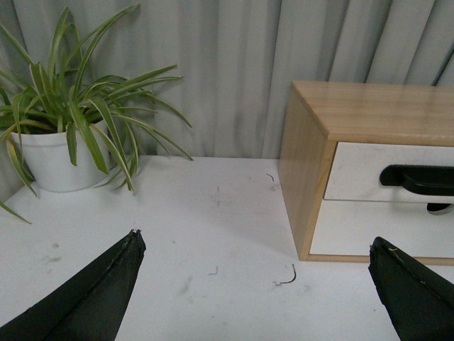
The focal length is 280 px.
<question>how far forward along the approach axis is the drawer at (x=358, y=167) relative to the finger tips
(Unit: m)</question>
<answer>about 0.220 metres</answer>
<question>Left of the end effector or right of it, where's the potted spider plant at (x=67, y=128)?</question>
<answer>left</answer>
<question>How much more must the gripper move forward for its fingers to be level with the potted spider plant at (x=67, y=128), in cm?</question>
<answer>about 34.4 centimetres</answer>
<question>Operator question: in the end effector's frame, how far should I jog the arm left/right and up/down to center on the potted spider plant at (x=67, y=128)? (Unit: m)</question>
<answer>0.260 metres left, 0.089 metres down</answer>
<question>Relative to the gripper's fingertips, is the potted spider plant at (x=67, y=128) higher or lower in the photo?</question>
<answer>higher</answer>
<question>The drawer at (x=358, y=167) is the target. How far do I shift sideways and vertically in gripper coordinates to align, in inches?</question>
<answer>5.9 inches right, 3.6 inches down</answer>
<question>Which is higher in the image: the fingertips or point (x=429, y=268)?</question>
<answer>the fingertips</answer>
